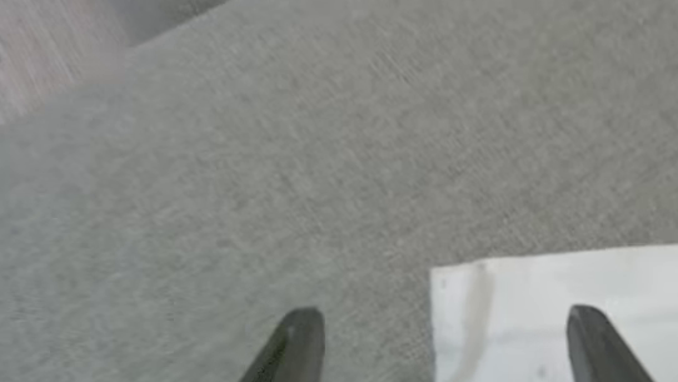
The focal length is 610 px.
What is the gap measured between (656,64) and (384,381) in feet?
0.34

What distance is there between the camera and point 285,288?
0.14m

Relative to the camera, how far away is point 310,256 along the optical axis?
14.3 centimetres

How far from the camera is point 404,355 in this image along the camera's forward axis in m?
0.13

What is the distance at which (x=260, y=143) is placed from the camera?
161mm

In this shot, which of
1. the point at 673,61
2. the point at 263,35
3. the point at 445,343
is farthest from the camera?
the point at 263,35

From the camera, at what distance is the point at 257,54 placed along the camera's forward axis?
177mm

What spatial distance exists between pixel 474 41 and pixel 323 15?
43 millimetres

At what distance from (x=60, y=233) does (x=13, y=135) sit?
0.04 m

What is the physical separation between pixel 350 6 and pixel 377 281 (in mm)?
82

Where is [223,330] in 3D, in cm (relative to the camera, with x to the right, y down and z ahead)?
(-2.6, 3.1, 13.9)

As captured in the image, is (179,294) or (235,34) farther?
(235,34)

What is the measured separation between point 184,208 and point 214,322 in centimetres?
3.1

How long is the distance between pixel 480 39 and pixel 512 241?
0.06 metres

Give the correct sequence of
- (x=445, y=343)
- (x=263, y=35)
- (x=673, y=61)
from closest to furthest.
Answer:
(x=445, y=343) → (x=673, y=61) → (x=263, y=35)

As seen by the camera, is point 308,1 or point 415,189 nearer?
point 415,189

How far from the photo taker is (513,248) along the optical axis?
134mm

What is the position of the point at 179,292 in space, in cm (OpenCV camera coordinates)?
(-3.6, 2.4, 14.5)

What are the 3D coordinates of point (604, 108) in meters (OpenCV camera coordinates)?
(0.065, -0.021, 0.145)

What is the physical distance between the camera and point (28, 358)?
0.14 meters

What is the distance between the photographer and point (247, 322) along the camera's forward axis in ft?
0.46

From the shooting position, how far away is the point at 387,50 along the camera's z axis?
168 mm

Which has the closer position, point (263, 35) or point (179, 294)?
point (179, 294)
